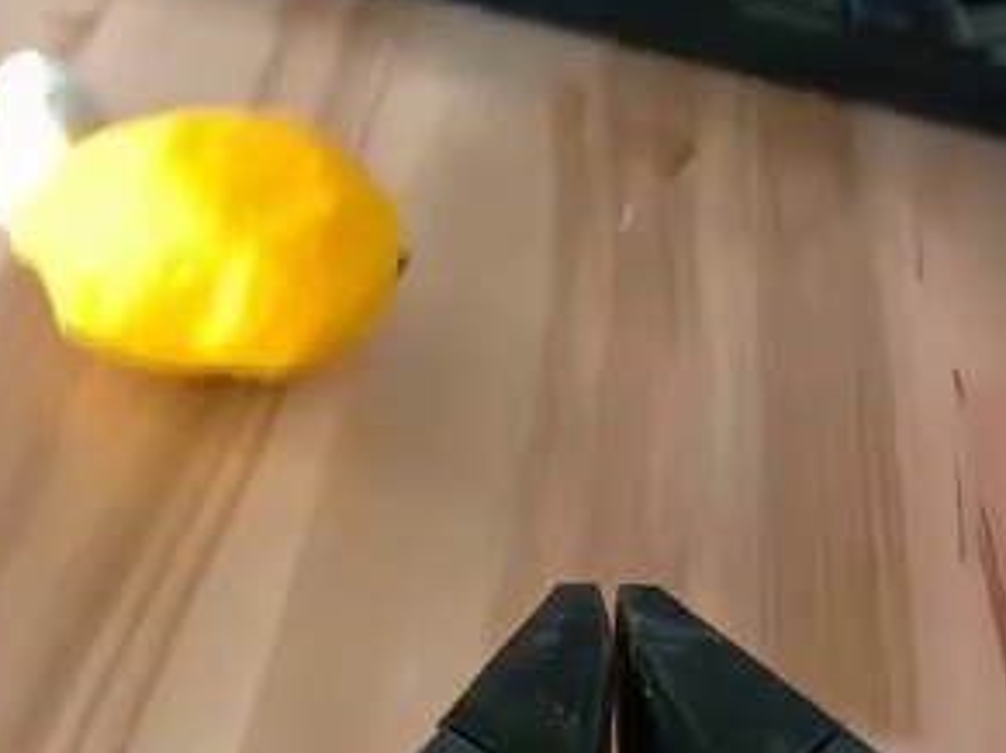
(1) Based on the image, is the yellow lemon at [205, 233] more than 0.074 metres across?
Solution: Nope.
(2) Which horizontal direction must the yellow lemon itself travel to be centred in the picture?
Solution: Right.
